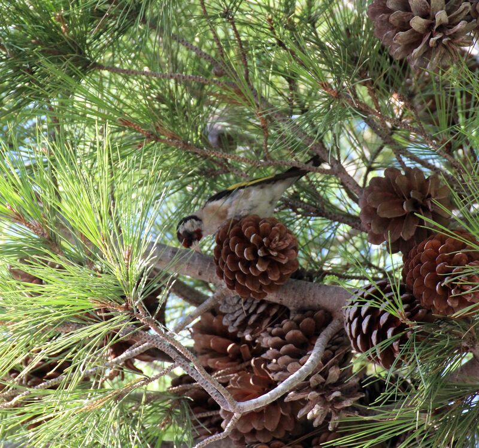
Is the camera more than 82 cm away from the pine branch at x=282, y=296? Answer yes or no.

No

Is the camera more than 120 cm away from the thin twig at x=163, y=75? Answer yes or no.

No

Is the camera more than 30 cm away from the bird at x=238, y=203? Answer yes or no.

Yes

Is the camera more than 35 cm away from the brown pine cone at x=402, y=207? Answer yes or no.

Yes

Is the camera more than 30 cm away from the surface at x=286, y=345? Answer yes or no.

Yes

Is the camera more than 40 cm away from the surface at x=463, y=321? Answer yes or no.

Yes

